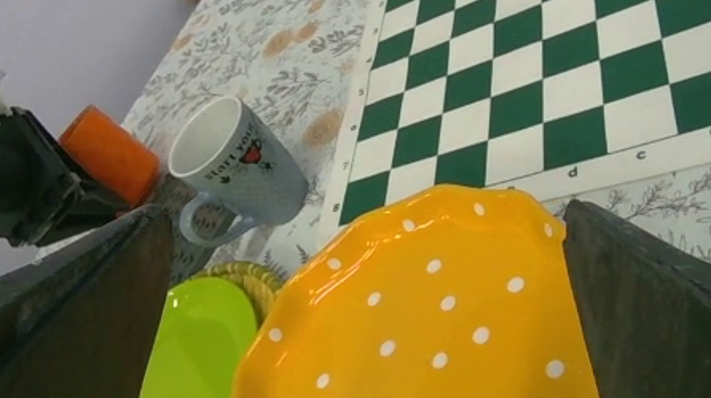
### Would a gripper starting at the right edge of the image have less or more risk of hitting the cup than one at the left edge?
less

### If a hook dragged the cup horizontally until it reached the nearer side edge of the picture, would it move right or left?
left

